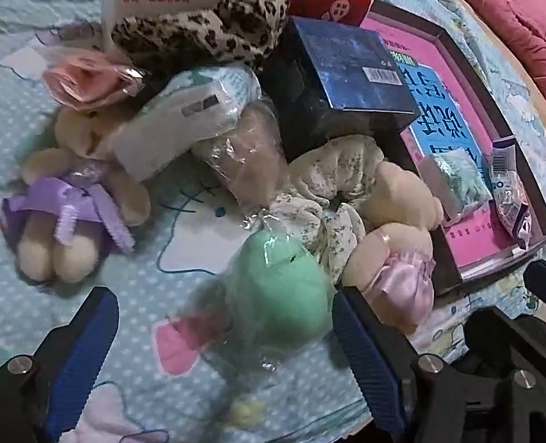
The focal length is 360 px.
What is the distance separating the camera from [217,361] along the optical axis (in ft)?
0.522

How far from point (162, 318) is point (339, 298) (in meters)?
0.085

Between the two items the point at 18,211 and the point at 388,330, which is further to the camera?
the point at 18,211

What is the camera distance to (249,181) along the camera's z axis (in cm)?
18.2

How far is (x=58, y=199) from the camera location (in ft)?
0.408

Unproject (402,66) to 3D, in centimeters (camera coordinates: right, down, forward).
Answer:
(14.3, -16.1, 33.9)

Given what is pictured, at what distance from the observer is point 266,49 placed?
0.538 feet

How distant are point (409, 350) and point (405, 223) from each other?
0.366 feet

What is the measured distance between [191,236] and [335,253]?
0.244ft

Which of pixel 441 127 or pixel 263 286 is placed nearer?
pixel 263 286

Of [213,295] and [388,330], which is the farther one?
[213,295]

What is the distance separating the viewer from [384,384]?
0.079 meters

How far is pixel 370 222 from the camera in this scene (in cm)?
19.5

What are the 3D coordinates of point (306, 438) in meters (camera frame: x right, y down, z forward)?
(0.024, 0.131, 0.187)

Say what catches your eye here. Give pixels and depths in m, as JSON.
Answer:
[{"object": "tissue pack", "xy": [174, 123], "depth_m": 0.127}, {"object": "pink skirt", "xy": [405, 283], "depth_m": 0.168}, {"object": "dark blue box", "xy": [342, 83], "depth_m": 0.186}, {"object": "leopard cloth", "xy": [203, 31], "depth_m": 0.134}, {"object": "purple dress", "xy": [75, 199], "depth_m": 0.127}]

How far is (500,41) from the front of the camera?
25.53 inches

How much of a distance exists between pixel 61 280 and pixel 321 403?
0.150 m

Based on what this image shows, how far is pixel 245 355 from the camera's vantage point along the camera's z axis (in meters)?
0.166
